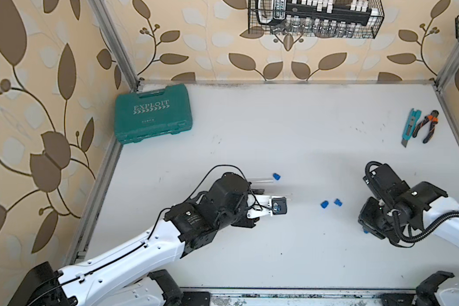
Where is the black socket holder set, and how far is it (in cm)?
(273, 6), 86.3 cm
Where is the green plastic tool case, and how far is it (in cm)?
(143, 114), 107.4 cm
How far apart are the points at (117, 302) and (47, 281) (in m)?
0.164
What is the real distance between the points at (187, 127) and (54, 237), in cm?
46.7
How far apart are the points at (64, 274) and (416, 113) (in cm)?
107.2
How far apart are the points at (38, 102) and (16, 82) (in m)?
0.080
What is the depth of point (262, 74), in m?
1.244
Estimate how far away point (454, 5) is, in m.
1.014
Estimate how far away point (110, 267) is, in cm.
47.1
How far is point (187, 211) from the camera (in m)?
0.594
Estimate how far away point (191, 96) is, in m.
1.215
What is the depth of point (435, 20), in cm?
105.1
